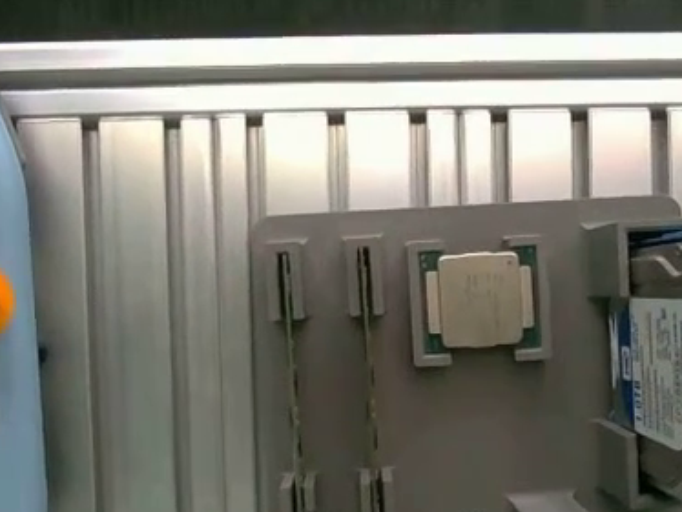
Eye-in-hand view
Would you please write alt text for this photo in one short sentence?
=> Computer parts sit in a grey holder on a grooved metal surface.
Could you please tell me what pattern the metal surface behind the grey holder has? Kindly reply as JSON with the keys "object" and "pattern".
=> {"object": "metal surface", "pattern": "parallel grooves"}
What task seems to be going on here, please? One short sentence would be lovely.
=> A robot or hand-held gripper seems to be picking or sorting computer parts.
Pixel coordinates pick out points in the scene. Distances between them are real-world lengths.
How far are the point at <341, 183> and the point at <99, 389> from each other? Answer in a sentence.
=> I'd say 15.6 cm.
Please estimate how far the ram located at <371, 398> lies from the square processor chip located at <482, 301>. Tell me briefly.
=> Just about 6.9 cm.
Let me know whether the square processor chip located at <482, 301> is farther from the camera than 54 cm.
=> No
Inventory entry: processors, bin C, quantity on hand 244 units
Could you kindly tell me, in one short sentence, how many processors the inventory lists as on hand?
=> The inventory lists 244 units on hand.
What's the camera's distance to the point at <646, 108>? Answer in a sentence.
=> It's about 35.6 cm away.
